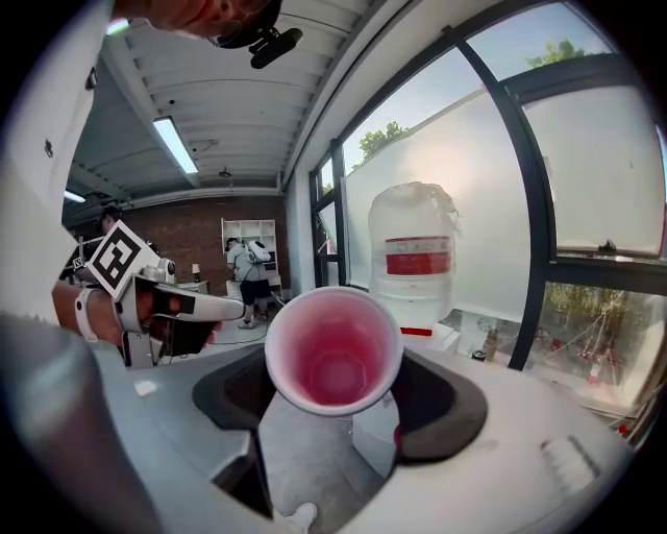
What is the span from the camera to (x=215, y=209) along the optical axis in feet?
9.042

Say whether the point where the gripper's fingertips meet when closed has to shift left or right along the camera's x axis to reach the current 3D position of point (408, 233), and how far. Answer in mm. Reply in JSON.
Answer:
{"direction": "right", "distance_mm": 204}

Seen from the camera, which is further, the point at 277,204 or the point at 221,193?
the point at 277,204

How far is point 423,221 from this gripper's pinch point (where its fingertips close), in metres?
0.388

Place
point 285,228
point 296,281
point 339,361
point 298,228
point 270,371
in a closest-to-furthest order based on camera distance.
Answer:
point 270,371, point 339,361, point 298,228, point 296,281, point 285,228

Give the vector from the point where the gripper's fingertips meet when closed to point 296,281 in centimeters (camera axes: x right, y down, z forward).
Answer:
(-68.0, 23.7, 284.0)

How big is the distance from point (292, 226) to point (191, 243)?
2.201 m

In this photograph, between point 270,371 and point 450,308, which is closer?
point 270,371

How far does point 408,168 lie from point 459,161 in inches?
15.41

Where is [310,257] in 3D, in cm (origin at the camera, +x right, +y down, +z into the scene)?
(-38.5, -15.0, 266.9)

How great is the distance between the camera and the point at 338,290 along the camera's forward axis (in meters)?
0.096

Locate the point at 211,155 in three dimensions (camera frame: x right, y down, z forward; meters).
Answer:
(-1.980, -1.795, 1.869)

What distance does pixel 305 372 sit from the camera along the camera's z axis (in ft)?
0.310

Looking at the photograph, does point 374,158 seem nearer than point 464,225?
No

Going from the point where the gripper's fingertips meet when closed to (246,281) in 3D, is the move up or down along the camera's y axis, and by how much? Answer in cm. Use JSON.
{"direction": "down", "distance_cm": 17.9}

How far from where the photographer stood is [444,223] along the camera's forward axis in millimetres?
359

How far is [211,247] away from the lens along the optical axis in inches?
109.73

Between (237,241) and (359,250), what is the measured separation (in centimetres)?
200.3

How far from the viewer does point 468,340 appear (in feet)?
2.455

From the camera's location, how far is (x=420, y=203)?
1.194 ft

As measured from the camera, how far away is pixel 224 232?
2622mm

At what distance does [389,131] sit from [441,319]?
148.8cm

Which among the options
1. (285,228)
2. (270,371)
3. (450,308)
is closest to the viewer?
(270,371)

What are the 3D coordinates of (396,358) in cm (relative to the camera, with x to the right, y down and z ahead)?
(3.1, 4.4, 6.6)

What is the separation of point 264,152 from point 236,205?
1.314 meters

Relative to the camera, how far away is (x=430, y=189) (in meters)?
0.358

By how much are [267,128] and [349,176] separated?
139.0 centimetres
